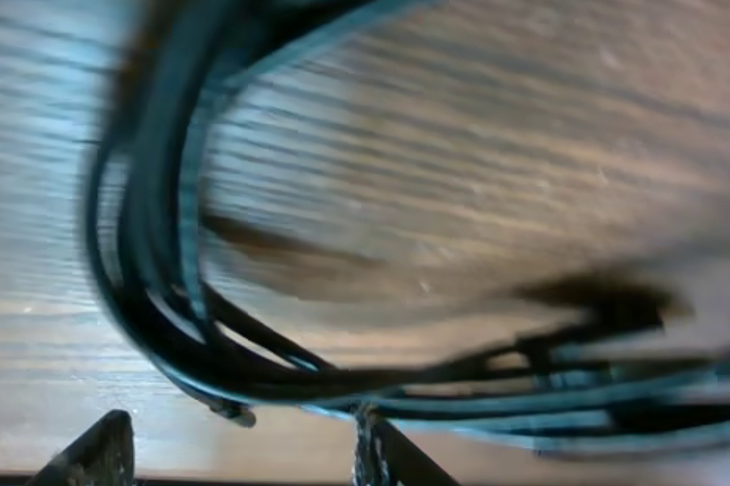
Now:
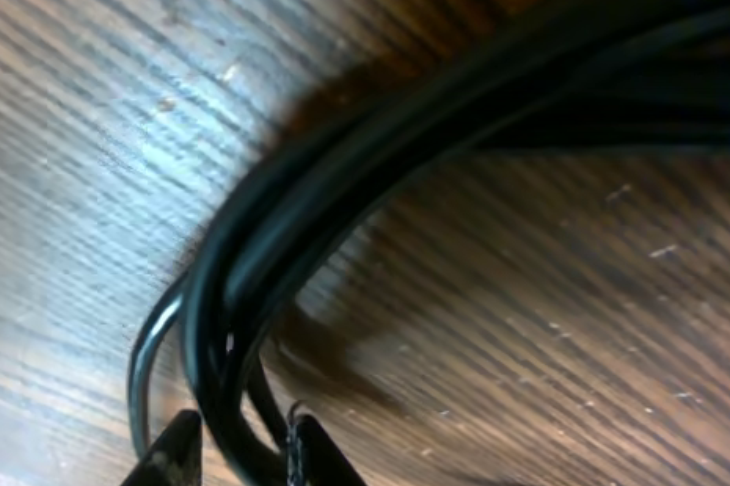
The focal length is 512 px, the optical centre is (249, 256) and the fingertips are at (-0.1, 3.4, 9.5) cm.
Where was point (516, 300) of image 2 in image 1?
[425, 120]
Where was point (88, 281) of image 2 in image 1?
[60, 255]
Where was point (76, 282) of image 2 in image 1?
[50, 261]
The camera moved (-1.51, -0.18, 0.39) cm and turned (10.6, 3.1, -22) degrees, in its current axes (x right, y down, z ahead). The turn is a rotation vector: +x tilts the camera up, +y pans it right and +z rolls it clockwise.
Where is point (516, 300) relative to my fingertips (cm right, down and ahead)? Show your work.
In image 1: (425, 120)
Lens distortion: small
With the camera's turn undone = (425, 120) rotated by (-10.6, -3.1, 22) degrees = (411, 284)
Parallax in x = 411 - 516 = -105 px
Pixels from centre = 411 - 249 = 162 px
Depth = (focal length · move right - pixels from centre · move ahead) / parallax = (512 · (-1.51) - 162 · 0.39) / (-105) = (-773.12 - 63.18) / (-105) = -836.3 / (-105) = 8.0 cm
Right of the camera = (x - centre x) · depth / focal length = (516 - 249) · 8.0 / 512 = 4.2 cm
Down from the camera = (y - centre y) · depth / focal length = (300 - 256) · 8.0 / 512 = 0.7 cm
From the fingertips = (right, down, depth) - fingertips = (4.2, 0.7, 8.0) - (-0.1, 3.4, 9.5) = (4.3, -2.7, -1.5) cm
Between the fingers? no
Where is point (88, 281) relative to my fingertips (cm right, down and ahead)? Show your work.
In image 1: (60, 255)
Lens distortion: small
With the camera's turn undone = (60, 255) rotated by (-10.6, -3.1, 22) degrees = (24, 271)
Parallax in x = 24 - 88 = -64 px
Pixels from centre = 24 - 249 = -225 px
Depth = (focal length · move right - pixels from centre · move ahead) / parallax = (512 · (-1.51) - (-225) · 0.39) / (-64) = (-773.12 - (-87.75)) / (-64) = -685.37 / (-64) = 10.7 cm
Right of the camera = (x - centre x) · depth / focal length = (88 - 249) · 10.7 / 512 = -3.4 cm
Down from the camera = (y - centre y) · depth / focal length = (281 - 256) · 10.7 / 512 = 0.5 cm
From the fingertips = (right, down, depth) - fingertips = (-3.4, 0.5, 10.7) - (-0.1, 3.4, 9.5) = (-3.3, -2.9, 1.2) cm
Between the fingers? no
